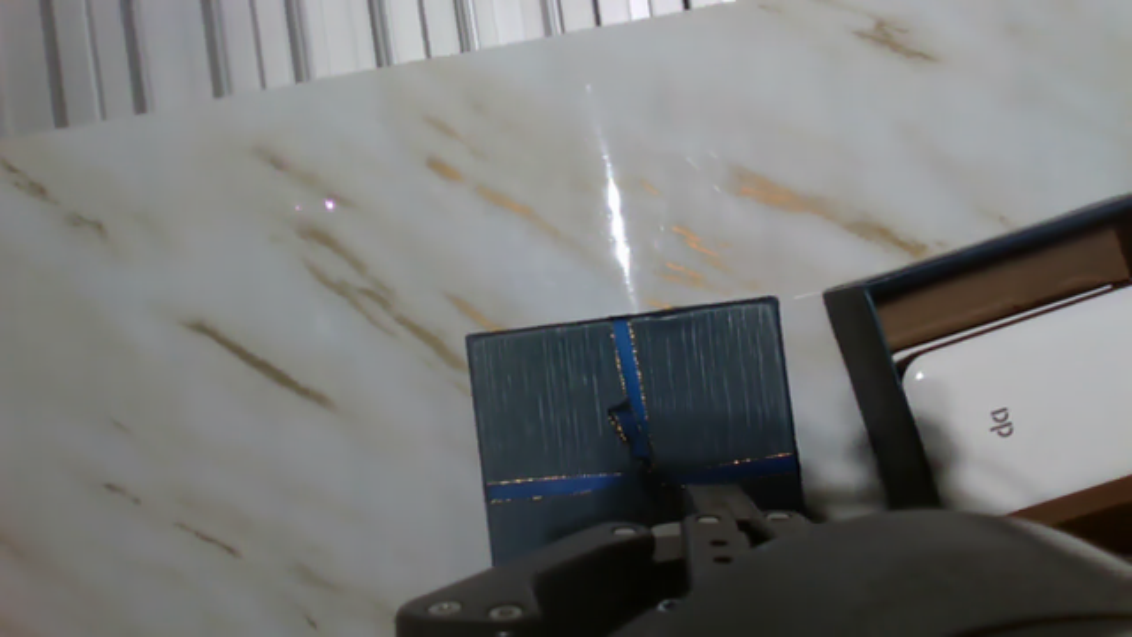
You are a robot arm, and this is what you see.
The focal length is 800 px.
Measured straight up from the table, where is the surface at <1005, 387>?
Around 2.4 inches
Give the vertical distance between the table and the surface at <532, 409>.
Around 1.3 inches
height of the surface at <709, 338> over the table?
Around 1.4 inches
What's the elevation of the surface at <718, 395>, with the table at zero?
Around 1.4 inches
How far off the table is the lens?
Around 16.3 inches
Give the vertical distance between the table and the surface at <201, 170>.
Around 0.0 inches
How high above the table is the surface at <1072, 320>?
Around 2.4 inches
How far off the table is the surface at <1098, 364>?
Around 2.4 inches
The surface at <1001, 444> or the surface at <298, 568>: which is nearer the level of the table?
The surface at <298, 568>
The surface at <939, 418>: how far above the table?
Around 2.5 inches
